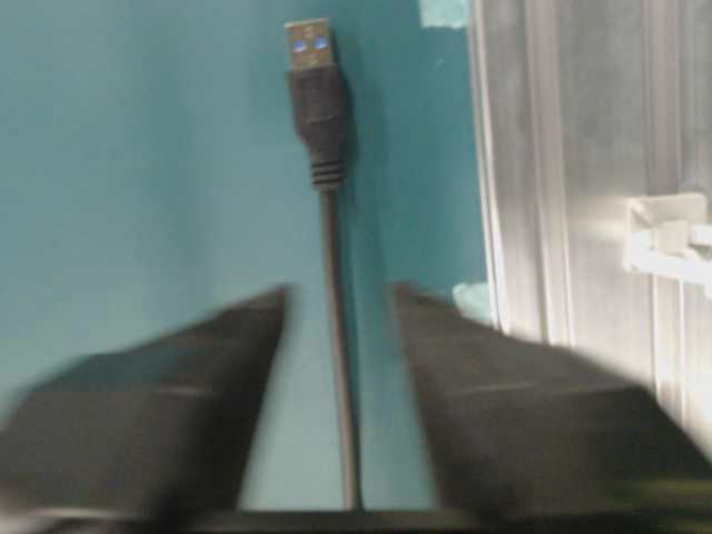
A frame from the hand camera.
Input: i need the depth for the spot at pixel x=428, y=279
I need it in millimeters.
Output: I'd say 227 mm.
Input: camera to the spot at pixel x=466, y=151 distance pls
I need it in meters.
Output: Looks like 0.22 m.
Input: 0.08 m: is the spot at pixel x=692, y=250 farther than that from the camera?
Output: Yes
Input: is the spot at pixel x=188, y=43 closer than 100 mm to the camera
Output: No
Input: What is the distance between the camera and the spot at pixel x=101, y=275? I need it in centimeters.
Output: Its depth is about 23 cm.
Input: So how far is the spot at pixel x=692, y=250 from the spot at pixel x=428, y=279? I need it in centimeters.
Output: It comes to 8 cm.
